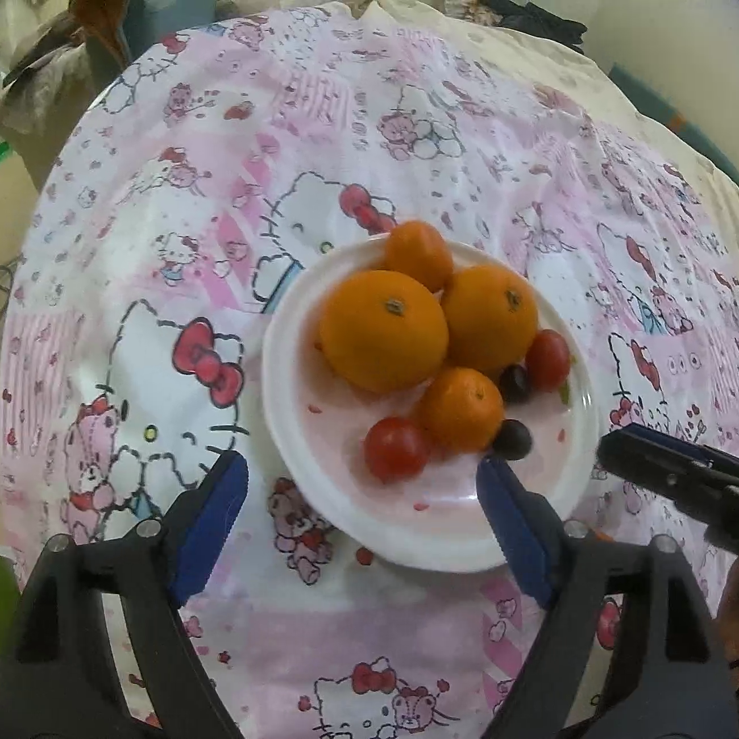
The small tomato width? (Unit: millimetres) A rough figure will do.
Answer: 30 mm.
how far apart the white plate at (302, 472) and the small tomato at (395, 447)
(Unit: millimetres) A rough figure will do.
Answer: 44 mm.
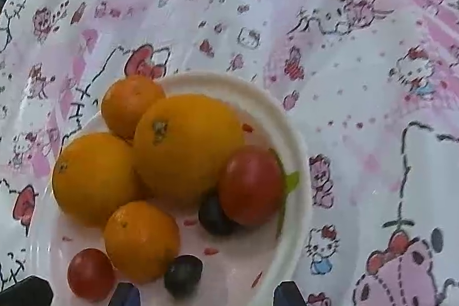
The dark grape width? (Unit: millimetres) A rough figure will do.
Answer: 18 mm.
